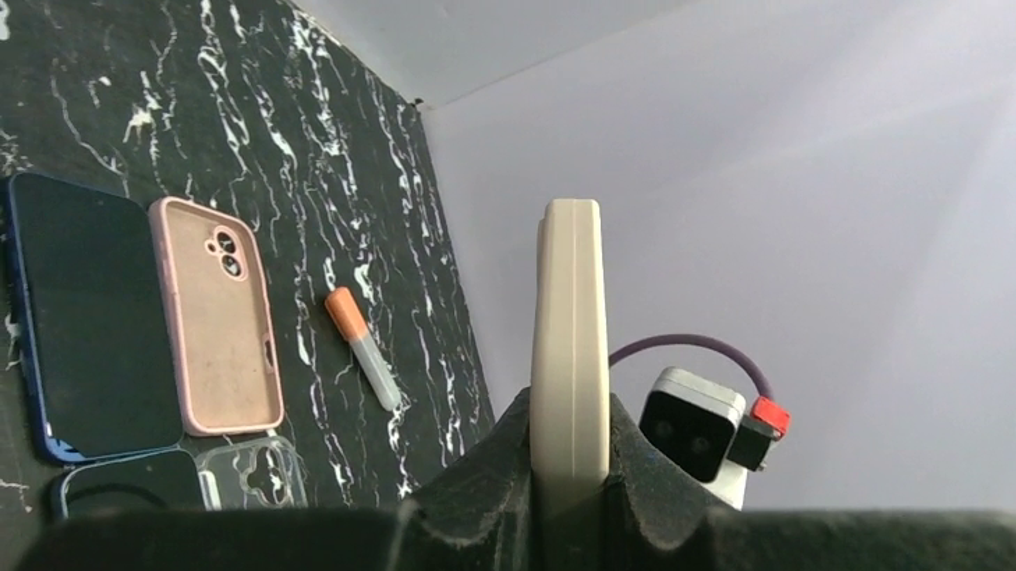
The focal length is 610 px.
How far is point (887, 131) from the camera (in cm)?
73.5
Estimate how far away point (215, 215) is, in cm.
40.6
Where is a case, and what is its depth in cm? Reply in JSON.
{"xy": [252, 472], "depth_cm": 38.3}
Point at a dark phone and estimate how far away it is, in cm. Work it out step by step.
Position in the image: (145, 481)
Endpoints: (51, 487), (199, 478)
Size in pixels = sqrt((199 - 51)^2 + (487 - 478)^2) = 148 px
Physical size: about 7.0 cm
Depth = focal length * physical size / size in pixels = 610 * 7.0 / 148 = 28.9 cm
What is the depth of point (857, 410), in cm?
72.6
